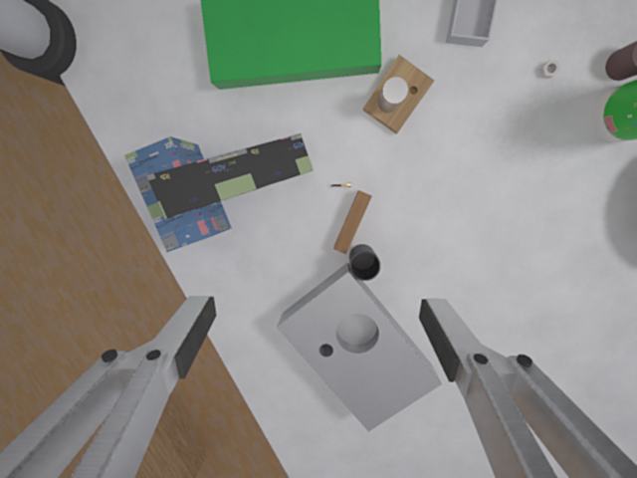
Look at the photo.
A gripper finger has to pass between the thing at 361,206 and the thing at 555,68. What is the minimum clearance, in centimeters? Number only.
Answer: 23
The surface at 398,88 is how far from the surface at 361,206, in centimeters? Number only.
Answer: 13
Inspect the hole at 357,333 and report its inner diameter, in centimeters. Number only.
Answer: 5
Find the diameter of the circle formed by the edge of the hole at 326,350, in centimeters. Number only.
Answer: 2
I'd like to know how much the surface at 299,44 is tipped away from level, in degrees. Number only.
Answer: 0
